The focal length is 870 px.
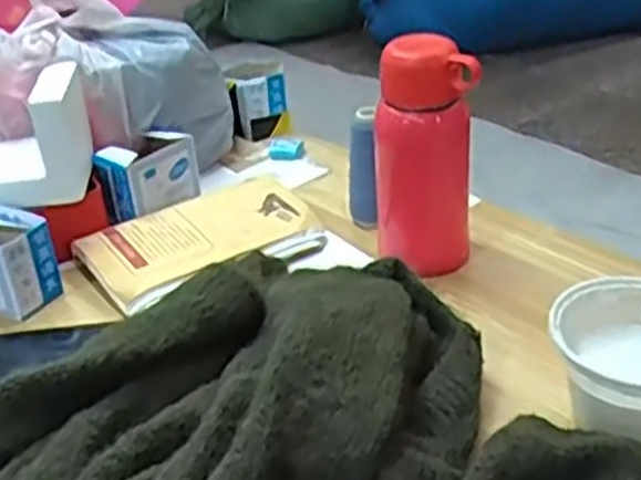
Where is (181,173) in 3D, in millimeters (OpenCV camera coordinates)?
(-137, -66, 853)

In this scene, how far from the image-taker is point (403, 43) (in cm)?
68.5

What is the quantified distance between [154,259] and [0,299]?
13.0 cm

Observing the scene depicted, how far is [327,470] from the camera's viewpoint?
0.49 metres

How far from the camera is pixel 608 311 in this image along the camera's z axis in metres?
0.59

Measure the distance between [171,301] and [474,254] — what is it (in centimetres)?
29.0

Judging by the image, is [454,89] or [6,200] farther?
[6,200]

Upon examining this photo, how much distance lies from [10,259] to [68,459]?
0.816ft

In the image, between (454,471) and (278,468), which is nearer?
(278,468)

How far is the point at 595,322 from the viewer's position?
58.4 cm

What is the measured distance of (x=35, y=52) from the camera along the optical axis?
0.81m

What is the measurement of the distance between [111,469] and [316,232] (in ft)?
1.13

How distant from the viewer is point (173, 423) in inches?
21.02

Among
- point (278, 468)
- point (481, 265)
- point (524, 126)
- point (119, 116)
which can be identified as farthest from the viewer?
point (524, 126)

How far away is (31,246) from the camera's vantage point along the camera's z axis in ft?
2.38

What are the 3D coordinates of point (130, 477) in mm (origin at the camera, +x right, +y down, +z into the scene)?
(-109, 136, 499)

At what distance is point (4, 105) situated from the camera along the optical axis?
821 mm

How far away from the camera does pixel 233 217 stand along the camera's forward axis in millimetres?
808

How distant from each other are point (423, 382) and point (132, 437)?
0.20m

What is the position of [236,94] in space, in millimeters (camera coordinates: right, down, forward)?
(-96, -166, 992)

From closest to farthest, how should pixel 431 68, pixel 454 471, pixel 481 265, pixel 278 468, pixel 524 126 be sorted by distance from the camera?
pixel 278 468
pixel 454 471
pixel 431 68
pixel 481 265
pixel 524 126

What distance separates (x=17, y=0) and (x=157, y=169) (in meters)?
0.24

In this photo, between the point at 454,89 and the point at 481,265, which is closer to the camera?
the point at 454,89
